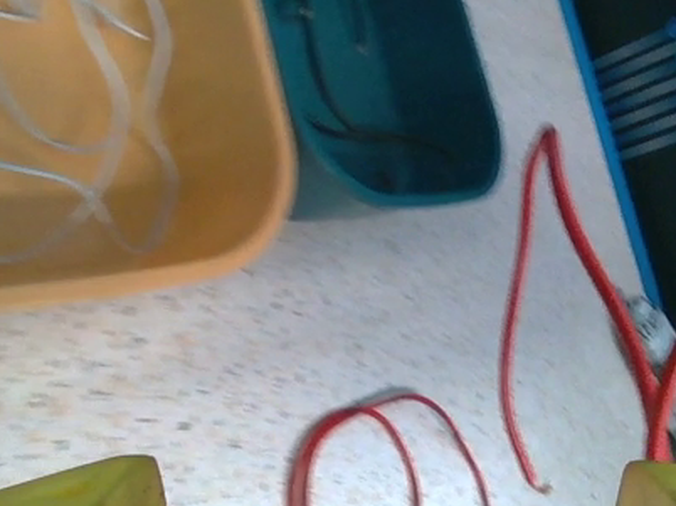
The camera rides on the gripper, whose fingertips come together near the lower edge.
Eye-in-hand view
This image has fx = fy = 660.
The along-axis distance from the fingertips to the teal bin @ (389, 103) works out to 12.8 inches.
